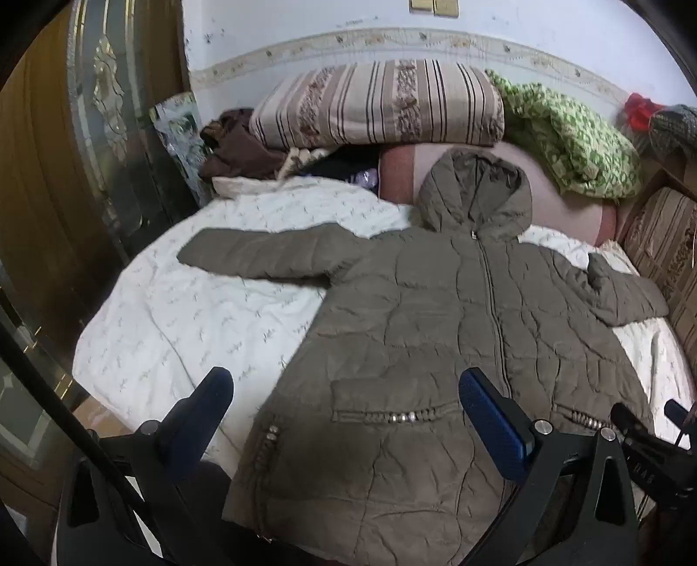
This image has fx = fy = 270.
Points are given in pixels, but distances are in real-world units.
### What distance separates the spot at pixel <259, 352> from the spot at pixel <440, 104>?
Around 69.6 cm.

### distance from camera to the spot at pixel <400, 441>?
Around 22.7 cm.

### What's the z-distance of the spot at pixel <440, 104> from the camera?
Around 53.8 cm.

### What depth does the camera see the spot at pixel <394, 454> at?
Around 21.8 cm.

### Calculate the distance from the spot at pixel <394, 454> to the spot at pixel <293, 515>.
Around 11.2 cm.

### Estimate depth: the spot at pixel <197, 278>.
Around 48.1 cm.

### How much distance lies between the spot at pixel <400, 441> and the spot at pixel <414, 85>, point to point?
Around 80.1 cm.

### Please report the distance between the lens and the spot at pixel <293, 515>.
Around 17.2 cm.

